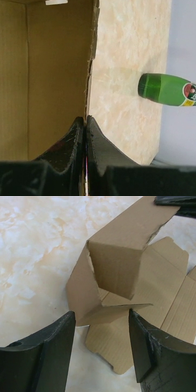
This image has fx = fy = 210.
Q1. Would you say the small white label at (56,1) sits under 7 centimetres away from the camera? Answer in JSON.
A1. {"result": false}

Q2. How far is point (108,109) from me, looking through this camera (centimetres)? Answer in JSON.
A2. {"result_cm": 41}

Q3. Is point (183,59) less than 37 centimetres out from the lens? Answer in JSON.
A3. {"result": false}

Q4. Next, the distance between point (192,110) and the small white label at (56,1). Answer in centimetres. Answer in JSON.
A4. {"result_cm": 60}

